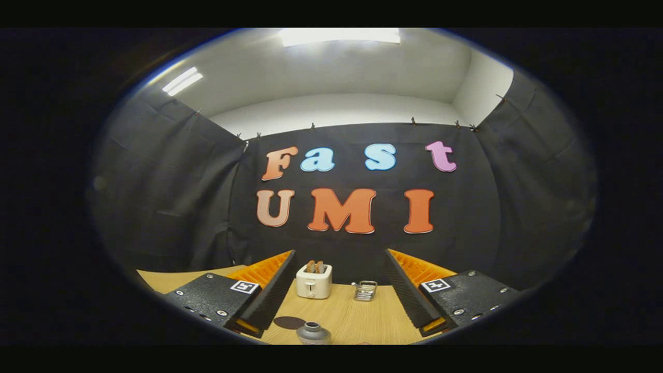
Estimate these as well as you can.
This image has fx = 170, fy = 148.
Question: Looking at this photo, is the cream toaster at pixel [314, 280] farther from the camera than the spot at pixel [332, 212]?
Answer: no

Question: How distant is the wooden table at pixel [352, 316] from the spot at pixel [295, 311]? A rough figure will do.
Answer: 23 centimetres

Question: Quick one: the spot at pixel [357, 217] or the wooden table at pixel [352, 316], which is farther out from the camera?
Answer: the spot at pixel [357, 217]

Question: How far is the spot at pixel [473, 182] from where the picture was taken? A rough figure will do.
Answer: 83 centimetres

Question: Work out which of the spot at pixel [291, 304] and the spot at pixel [405, 219] is closer to the camera.
Answer: the spot at pixel [291, 304]

Question: depth from camera for the spot at pixel [295, 311]
A rough figure will do.
Answer: 52 centimetres

